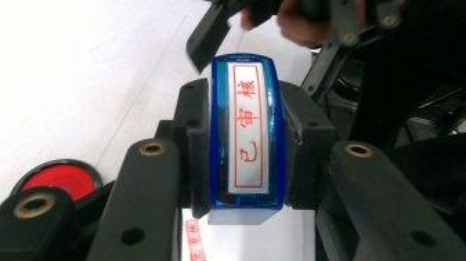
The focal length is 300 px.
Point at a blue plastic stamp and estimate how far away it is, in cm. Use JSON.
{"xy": [248, 156], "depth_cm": 9.4}
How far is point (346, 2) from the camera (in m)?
0.173
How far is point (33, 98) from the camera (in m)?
0.310
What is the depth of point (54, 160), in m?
0.251
